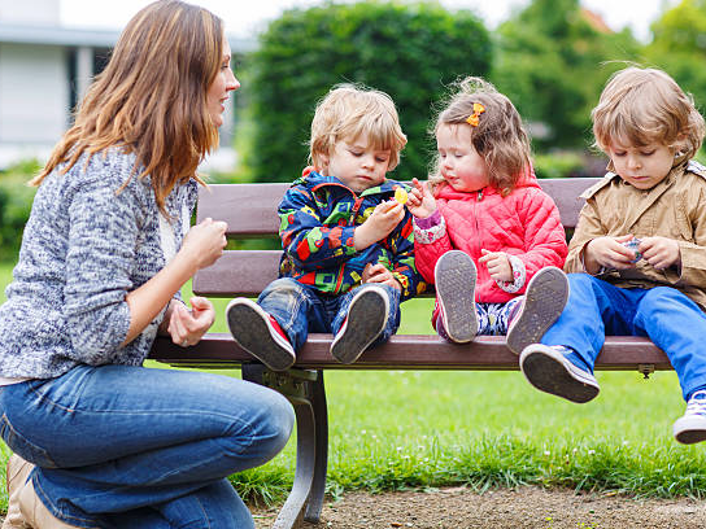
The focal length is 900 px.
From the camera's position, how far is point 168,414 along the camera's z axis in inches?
83.5

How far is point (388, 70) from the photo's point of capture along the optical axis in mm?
9370

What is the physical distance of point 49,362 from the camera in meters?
2.14

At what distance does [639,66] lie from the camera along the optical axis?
9.56 feet

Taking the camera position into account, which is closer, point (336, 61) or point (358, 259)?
point (358, 259)

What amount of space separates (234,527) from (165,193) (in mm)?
842

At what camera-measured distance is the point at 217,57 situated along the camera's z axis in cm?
234

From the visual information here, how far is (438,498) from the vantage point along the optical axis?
131 inches

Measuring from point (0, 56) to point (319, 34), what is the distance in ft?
57.6

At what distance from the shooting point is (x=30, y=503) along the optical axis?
2.30 m

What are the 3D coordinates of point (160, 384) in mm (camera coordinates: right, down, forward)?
(-461, 288, 2168)

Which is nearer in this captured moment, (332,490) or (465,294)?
(465,294)

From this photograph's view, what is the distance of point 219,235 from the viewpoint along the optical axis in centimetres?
229

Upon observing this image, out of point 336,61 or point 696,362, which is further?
point 336,61

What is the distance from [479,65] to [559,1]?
35.0m

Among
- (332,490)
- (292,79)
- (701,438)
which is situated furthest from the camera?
(292,79)

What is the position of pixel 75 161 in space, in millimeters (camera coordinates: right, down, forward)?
(-668, -249, 2188)

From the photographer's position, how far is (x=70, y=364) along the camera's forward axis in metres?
2.17

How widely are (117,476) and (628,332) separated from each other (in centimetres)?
150

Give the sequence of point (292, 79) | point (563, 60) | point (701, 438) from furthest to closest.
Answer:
point (563, 60) > point (292, 79) > point (701, 438)

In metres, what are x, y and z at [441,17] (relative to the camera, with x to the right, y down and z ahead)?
(0.93, -2.59, 9.44)

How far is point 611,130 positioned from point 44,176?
1.62m

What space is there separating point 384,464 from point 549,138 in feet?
117
